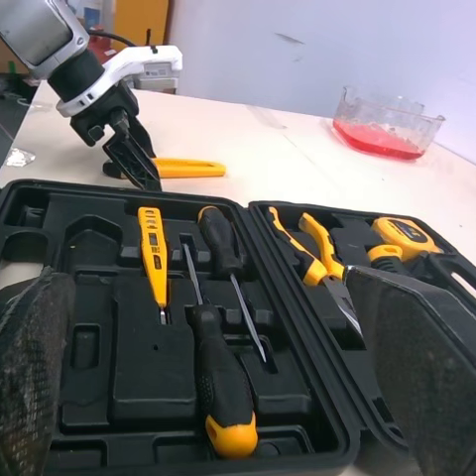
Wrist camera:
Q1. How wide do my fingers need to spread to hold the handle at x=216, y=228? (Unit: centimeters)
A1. 2.2

